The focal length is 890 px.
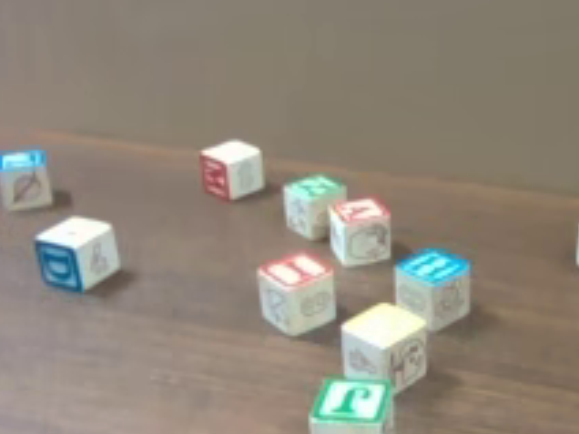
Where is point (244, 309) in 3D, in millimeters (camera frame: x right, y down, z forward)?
(-21, 51, 504)

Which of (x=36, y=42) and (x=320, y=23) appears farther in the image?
(x=36, y=42)

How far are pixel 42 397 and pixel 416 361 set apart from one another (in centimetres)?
17.3

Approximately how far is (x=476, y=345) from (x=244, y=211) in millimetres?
224

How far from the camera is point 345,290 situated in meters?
0.514

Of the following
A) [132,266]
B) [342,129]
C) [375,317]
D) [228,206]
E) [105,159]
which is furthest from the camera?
[105,159]

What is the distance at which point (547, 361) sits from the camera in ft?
1.411

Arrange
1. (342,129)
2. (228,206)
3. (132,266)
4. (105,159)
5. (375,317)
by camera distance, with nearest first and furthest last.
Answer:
(375,317), (132,266), (228,206), (342,129), (105,159)

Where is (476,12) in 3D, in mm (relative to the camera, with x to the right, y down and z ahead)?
(127, -140, 594)

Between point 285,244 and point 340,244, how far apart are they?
0.145ft

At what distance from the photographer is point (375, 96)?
65.6 cm

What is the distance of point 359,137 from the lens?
676 millimetres

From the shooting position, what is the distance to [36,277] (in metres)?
0.562

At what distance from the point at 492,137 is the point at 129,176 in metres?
0.268

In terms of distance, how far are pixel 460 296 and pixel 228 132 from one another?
1.031 feet

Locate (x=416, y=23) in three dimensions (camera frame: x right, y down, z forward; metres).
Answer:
(0.089, -0.135, 0.617)

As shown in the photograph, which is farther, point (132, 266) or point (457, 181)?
point (457, 181)

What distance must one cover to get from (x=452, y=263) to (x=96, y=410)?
0.603 ft

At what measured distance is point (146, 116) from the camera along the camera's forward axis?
29.78 inches

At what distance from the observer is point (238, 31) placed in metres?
0.685

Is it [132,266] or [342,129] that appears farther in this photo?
[342,129]

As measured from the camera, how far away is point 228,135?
2.390 feet

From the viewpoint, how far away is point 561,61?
1.898 feet
